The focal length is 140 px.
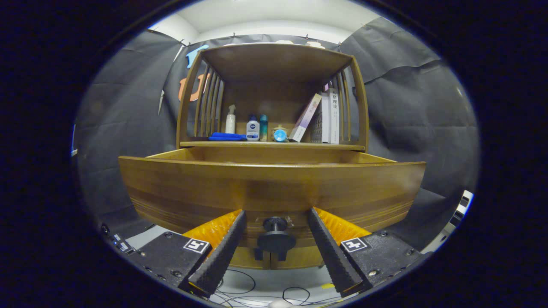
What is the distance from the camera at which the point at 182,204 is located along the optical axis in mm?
136

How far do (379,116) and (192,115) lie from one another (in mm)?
1413

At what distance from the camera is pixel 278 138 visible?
1.114 ft

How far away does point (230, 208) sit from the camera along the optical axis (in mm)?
140

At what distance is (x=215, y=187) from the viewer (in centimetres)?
13.2

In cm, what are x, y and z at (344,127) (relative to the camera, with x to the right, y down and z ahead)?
(25.3, -12.6, 46.6)

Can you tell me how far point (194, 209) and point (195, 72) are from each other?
449mm

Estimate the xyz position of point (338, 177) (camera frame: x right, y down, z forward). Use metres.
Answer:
(0.066, 0.026, 0.137)

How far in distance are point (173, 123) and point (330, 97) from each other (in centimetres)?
118.9

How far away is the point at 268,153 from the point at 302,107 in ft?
1.418

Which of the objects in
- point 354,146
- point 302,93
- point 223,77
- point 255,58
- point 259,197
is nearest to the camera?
point 259,197

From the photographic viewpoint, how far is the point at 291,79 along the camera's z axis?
0.591 meters

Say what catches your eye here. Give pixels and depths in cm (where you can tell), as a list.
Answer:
- white pump bottle (230,121): 59.9 cm
- round dark knob (275,237)
- drawer (274,188): 13.6 cm
- small round jar (279,134): 34.1 cm

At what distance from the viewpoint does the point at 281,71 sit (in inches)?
20.13

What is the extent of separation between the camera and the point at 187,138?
1.149 ft

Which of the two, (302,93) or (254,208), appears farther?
(302,93)

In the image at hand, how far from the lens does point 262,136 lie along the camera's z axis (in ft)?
2.121

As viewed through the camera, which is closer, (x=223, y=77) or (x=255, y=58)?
(x=255, y=58)
